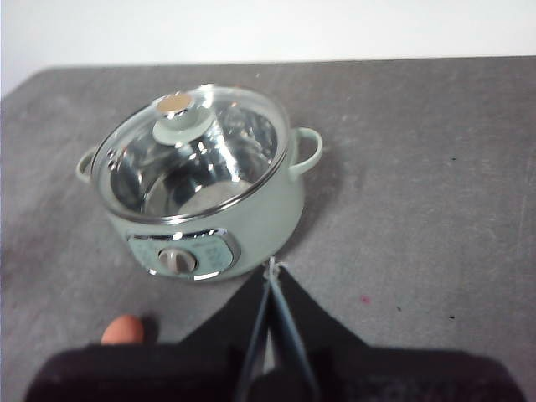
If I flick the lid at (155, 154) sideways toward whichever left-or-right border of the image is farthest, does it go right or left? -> right
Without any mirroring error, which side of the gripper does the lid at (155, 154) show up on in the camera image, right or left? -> left
